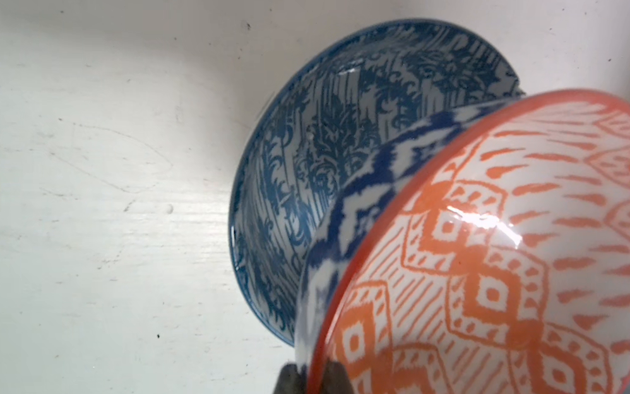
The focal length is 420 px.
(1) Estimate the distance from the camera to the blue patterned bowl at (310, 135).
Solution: approx. 175 mm
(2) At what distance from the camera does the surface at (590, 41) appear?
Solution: approx. 221 mm
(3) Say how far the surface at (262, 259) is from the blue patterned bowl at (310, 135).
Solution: approx. 51 mm
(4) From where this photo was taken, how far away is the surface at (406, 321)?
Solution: approx. 158 mm
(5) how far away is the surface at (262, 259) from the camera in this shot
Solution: approx. 157 mm
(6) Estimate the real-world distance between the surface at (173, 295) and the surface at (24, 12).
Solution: approx. 119 mm
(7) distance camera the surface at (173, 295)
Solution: approx. 196 mm
